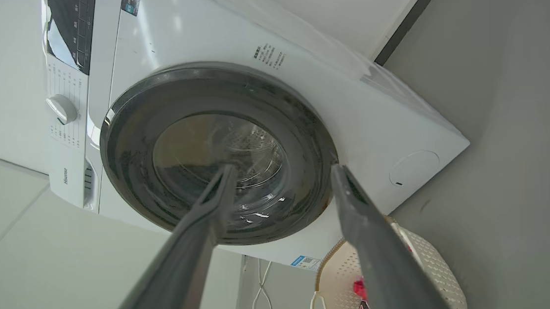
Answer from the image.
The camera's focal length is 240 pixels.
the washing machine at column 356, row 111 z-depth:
18.0 inches
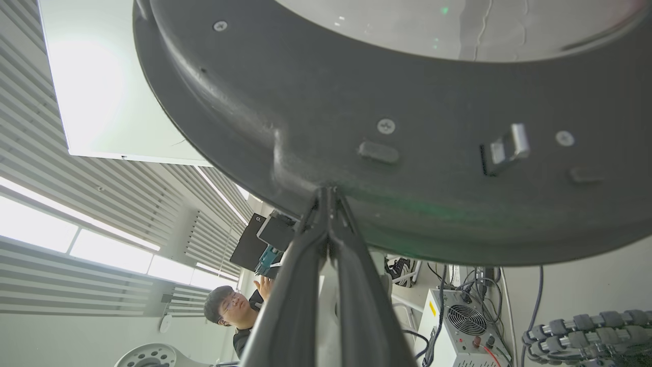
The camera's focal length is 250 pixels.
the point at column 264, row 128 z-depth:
5.0 inches
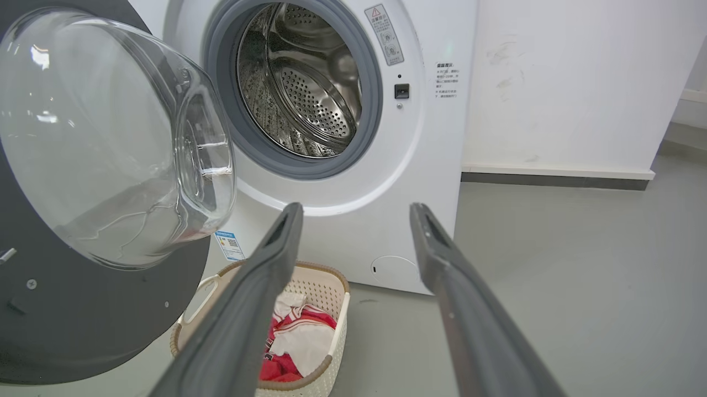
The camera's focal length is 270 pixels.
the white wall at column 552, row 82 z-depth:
32.4 inches
